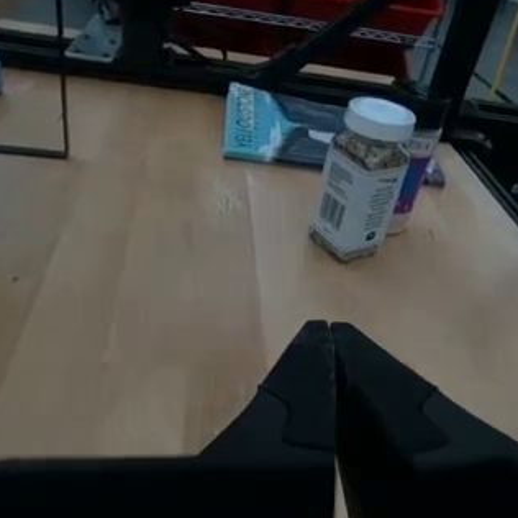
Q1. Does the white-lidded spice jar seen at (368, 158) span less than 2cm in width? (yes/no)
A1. no

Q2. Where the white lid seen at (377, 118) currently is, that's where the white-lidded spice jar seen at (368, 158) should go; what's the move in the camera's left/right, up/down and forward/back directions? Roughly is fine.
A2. right by 0cm, up by 2cm and back by 1cm

